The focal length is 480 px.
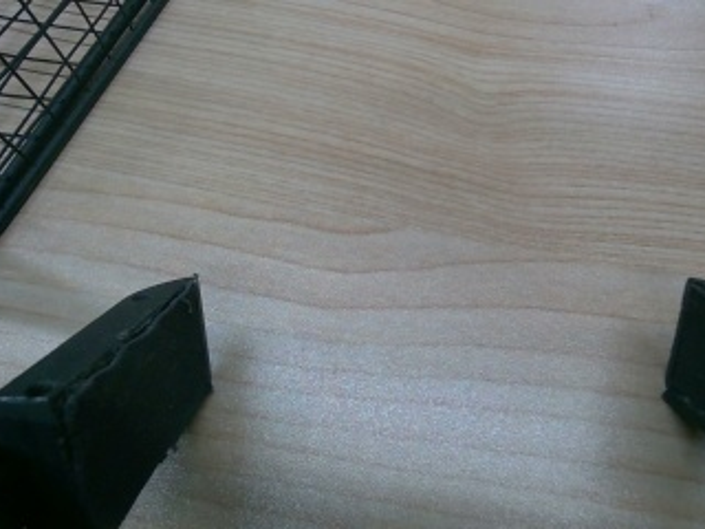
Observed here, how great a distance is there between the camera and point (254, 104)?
13.3 cm

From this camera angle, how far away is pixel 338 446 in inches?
3.57

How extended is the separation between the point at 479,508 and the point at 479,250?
53 millimetres

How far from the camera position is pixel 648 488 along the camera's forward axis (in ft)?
0.27

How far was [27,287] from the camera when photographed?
11.2 centimetres

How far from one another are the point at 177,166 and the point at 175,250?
0.96 inches

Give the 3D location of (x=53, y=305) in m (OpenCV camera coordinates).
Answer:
(-0.065, 0.009, 0.110)

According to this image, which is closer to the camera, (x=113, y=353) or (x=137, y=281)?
(x=113, y=353)

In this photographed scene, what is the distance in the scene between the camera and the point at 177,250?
0.11 meters

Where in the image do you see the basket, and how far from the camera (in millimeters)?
(7, 100), 139 millimeters

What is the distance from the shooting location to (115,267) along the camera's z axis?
0.370 feet

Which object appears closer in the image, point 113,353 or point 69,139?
point 113,353

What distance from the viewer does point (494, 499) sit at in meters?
0.08

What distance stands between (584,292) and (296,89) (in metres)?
0.09

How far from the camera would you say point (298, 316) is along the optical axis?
10.3 cm

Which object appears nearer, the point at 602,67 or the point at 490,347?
the point at 490,347

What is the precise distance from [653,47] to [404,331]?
4.48 inches

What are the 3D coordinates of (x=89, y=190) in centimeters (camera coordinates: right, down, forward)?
(-6.4, -1.8, 12.4)
